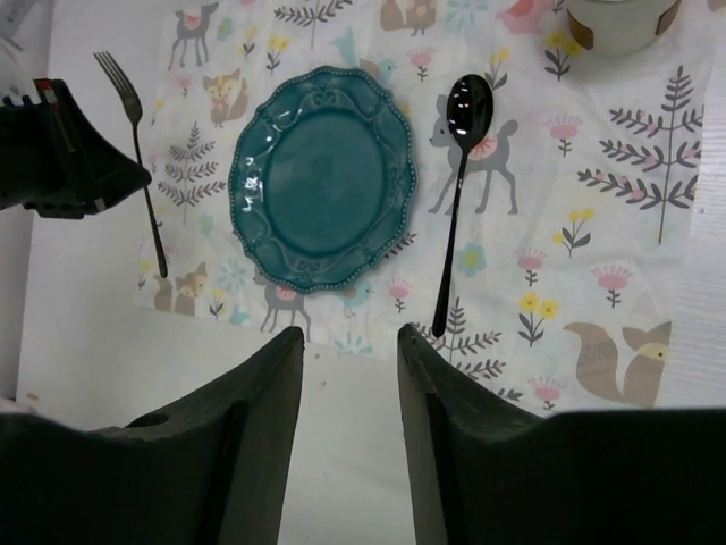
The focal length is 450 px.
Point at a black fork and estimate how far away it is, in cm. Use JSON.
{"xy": [132, 105], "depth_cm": 55.6}
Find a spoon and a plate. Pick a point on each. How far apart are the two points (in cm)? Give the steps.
Spoon: at (470, 107), depth ≈ 34.3 cm
Plate: at (323, 170), depth ≈ 42.0 cm
Offset in the image plane ≈ 12.3 cm
Depth offset = 42.0 - 34.3 = 7.7 cm
Total distance = √(offset in the image plane² + depth offset²) = √(12.3² + 7.7²) = 14.5 cm
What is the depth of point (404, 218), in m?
0.366
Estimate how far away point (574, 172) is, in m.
0.324
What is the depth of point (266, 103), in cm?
43.5
